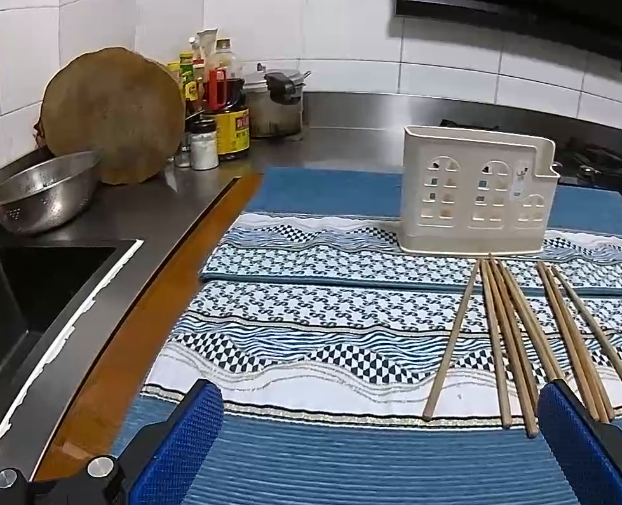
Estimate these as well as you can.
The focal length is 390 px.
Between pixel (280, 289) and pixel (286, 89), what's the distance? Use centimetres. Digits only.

66.0

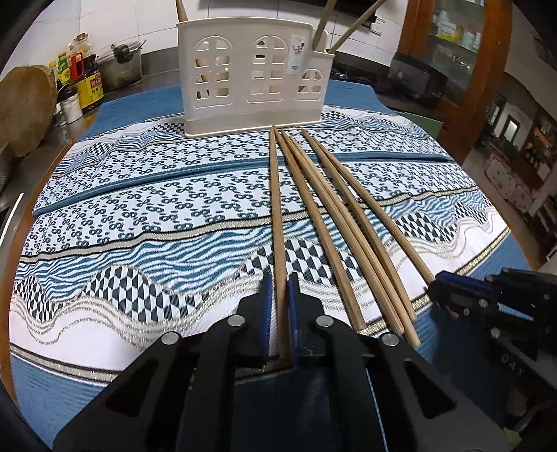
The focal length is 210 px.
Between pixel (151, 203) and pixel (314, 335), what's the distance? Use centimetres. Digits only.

16.0

